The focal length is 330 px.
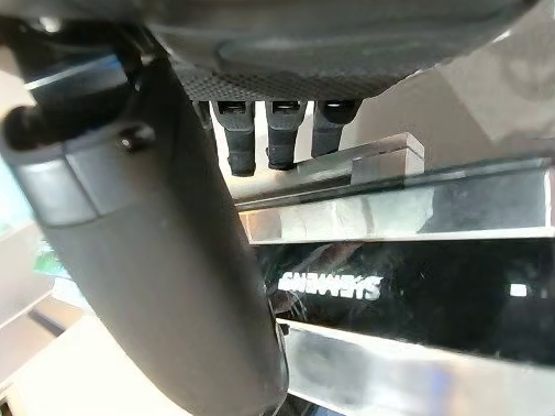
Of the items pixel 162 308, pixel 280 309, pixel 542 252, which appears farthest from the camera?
pixel 280 309

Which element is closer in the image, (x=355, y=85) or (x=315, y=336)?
(x=355, y=85)

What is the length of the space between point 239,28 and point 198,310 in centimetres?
5.3

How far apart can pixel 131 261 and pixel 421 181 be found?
9.3 centimetres

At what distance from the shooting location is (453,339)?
96mm

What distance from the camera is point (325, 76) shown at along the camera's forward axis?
7.8 cm

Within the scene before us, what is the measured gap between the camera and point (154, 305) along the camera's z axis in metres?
0.06

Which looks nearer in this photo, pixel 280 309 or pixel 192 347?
pixel 192 347

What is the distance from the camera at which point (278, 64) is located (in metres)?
0.07

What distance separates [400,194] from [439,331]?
0.04 meters

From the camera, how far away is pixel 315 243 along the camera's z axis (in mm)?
134

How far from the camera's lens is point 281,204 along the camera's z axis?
160mm

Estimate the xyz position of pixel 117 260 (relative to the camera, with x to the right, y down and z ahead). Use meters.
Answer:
(-0.029, 0.010, 0.059)

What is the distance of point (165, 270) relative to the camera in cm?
6.1

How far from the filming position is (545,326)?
88mm

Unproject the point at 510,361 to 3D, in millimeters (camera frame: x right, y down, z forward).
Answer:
(65, 43, 93)

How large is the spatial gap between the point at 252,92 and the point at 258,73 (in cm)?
1.6

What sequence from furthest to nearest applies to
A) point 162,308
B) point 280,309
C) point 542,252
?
1. point 280,309
2. point 542,252
3. point 162,308

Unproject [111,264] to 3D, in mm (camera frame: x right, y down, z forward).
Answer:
(-31, 10, 59)

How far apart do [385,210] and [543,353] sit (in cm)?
5.7

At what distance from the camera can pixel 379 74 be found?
0.254 ft

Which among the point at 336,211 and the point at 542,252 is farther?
the point at 336,211

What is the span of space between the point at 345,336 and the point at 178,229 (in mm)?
78
